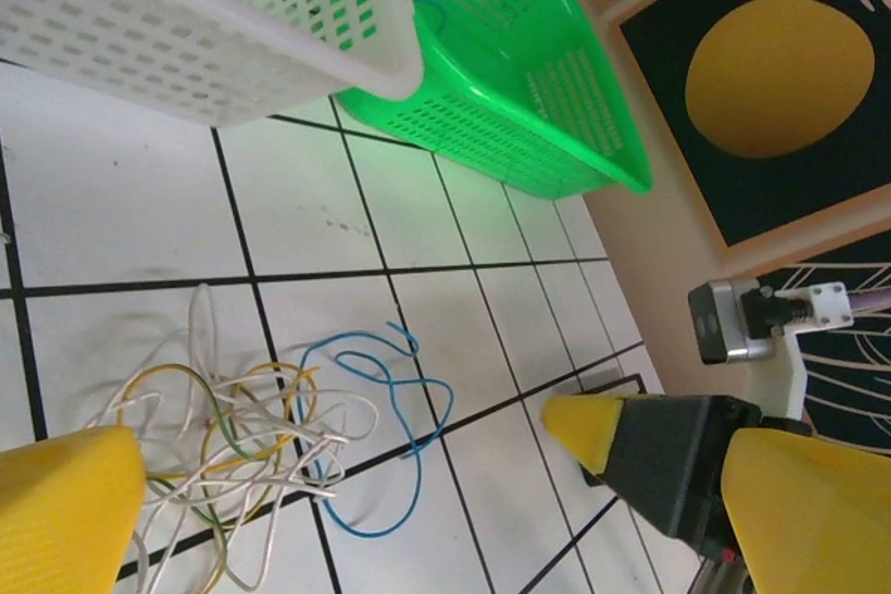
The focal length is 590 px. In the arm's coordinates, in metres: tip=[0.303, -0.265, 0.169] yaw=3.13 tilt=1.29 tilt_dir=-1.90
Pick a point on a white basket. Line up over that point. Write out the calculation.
White basket: at (208, 0)
Going straight down, the gripper lands at: (33, 578)
Offset right in the picture ≈ -0.048 m (as if seen from straight overhead; perspective puts the point's pixel right of the landing spot)
Offset up in the picture ≈ 0.138 m
Picture right, in the arm's axes = (cos(yaw), sin(yaw)) = (cos(3.13), sin(3.13)) = (-1.000, 0.012)
Picture up, in the arm's axes = (-sin(yaw), cos(yaw)) = (-0.012, -1.000)
Move = offset right × picture right + offset up × picture up = -0.048 × (-1.000, 0.012) + 0.138 × (-0.012, -1.000) = (0.046, -0.139) m
Goal = tip + move = (0.303, -0.265) + (0.046, -0.139) = (0.349, -0.404) m
Length of the move = √(0.046² + (-0.139)²) = 0.146 m
Lined up already (within 0.02 m)? 0.146 ≥ 0.02, so no
